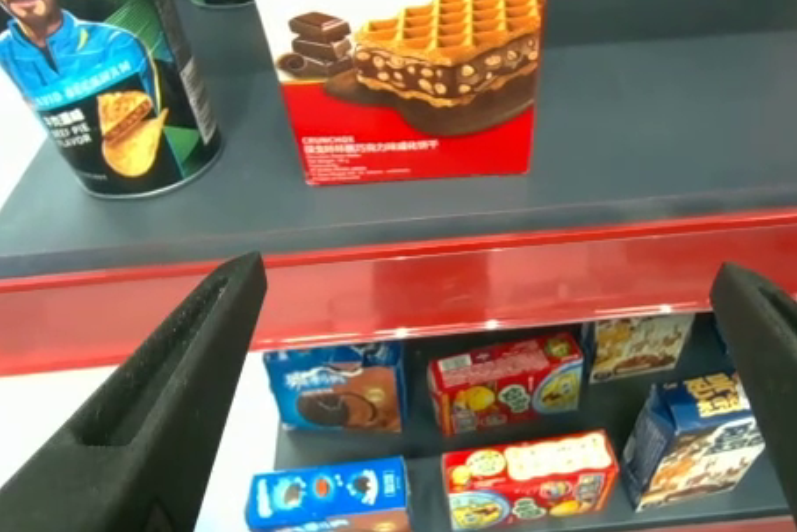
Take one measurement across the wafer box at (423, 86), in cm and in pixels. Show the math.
True size: about 9.3 cm
Endpoints: (281, 86), (534, 86)
Size in pixels = 534 - 281 = 253 px
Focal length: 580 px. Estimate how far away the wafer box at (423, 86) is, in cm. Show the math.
Depth = focal length * true size / size in pixels = 580 * 9.3 / 253 = 21.3 cm
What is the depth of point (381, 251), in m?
0.223
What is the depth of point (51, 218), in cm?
23.6
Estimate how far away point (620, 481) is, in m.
0.561
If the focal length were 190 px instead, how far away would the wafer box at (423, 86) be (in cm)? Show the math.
Depth = focal length * true size / size in pixels = 190 * 9.3 / 253 = 7.0 cm
